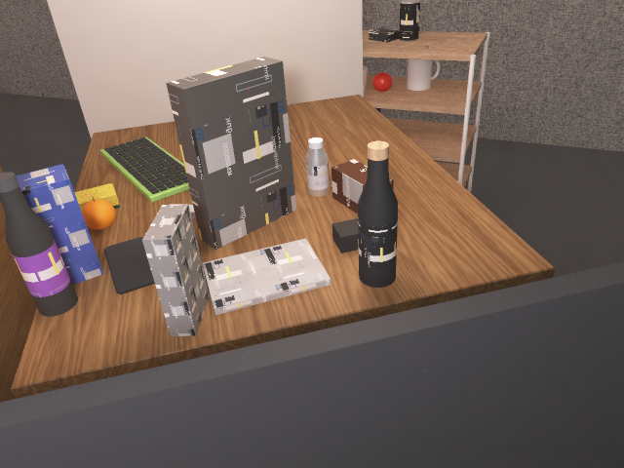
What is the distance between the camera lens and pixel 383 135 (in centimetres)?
133.6

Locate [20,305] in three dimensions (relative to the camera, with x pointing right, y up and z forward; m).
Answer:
(-0.835, -0.206, 1.452)

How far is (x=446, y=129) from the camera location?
6.219 feet

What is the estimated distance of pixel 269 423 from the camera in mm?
342

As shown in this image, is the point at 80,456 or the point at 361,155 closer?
the point at 80,456

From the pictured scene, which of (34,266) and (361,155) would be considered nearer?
(34,266)

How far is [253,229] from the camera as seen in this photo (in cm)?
97.4

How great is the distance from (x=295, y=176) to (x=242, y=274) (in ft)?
1.263

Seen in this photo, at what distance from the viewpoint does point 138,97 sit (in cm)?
147.3

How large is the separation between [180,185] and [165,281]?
1.588 feet

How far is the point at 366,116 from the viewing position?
1461 millimetres

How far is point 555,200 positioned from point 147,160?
194.4 centimetres

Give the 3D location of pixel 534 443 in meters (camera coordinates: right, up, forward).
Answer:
(0.194, -0.182, 0.442)

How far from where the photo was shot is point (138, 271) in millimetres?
874

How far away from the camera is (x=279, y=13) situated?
4.753 feet

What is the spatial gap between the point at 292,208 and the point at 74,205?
1.313ft

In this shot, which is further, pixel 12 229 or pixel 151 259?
pixel 12 229

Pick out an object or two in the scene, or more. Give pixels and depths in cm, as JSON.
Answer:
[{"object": "bottle", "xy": [35, 252], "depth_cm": 74.0}, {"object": "book", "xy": [263, 275], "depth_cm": 83.5}, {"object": "phone", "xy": [129, 265], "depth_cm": 89.1}, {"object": "box", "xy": [176, 269], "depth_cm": 67.6}]
